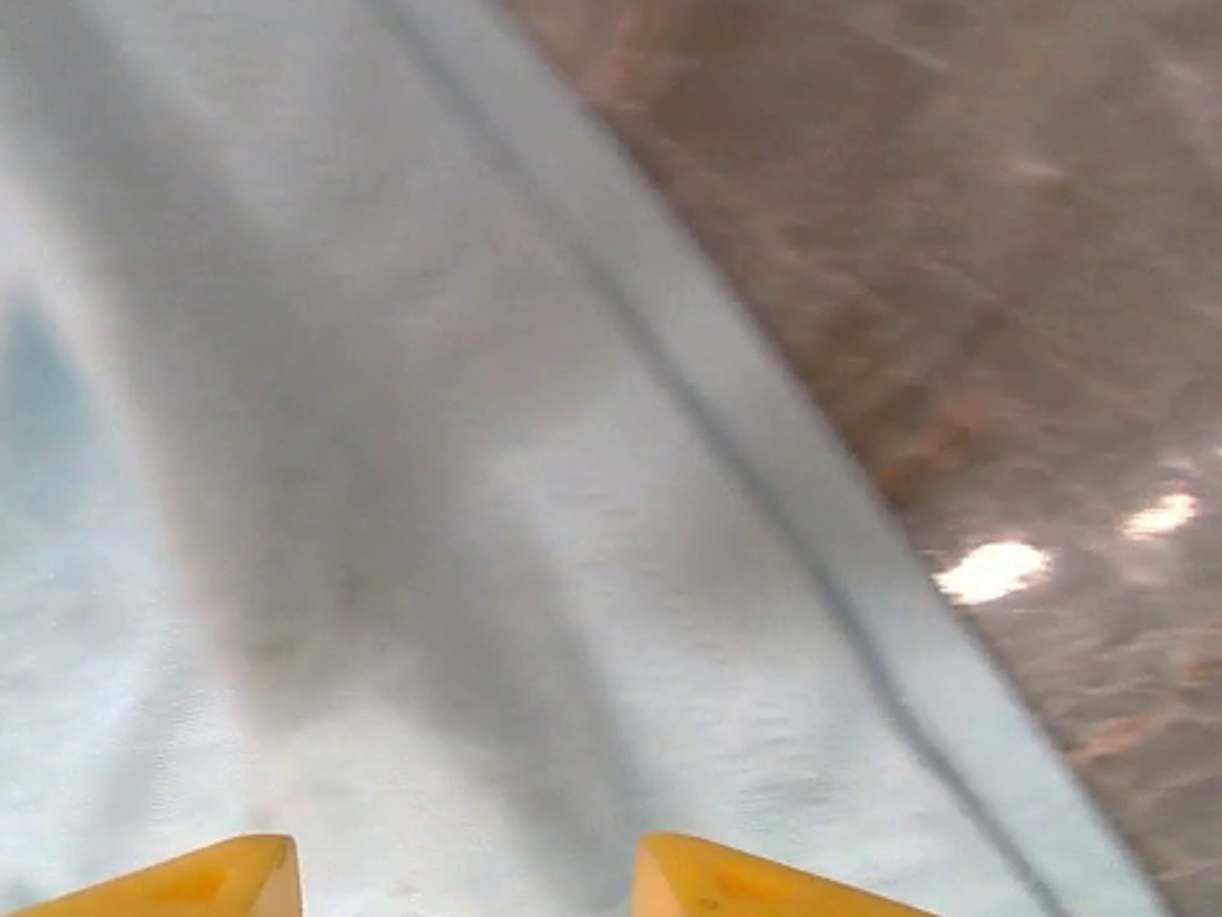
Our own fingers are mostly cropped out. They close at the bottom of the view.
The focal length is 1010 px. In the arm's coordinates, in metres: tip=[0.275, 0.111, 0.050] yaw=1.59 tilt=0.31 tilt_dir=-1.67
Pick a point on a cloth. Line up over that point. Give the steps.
Cloth: pixel (197, 417)
Going straight down, the gripper lands at: (555, 670)
Offset right in the image ≈ -0.045 m
Offset up in the image ≈ 0.029 m
Image right, in the arm's axes = (cos(yaw), sin(yaw)) = (cos(1.59), sin(1.59)) = (-0.019, 1.000)
Image up, in the arm's axes = (-sin(yaw), cos(yaw)) = (-1.000, -0.019)
Move = offset right * image right + offset up * image up = -0.045 * (-0.019, 1.000) + 0.029 * (-1.000, -0.019) = (-0.028, -0.046) m
Target = tip + move = (0.275, 0.111) + (-0.028, -0.046) = (0.247, 0.065) m
Distance to move = sqrt((-0.028)^2 + (-0.046)^2) = 0.054 m
Already lined up (within 0.02 m)? 0.054 >= 0.02, so no
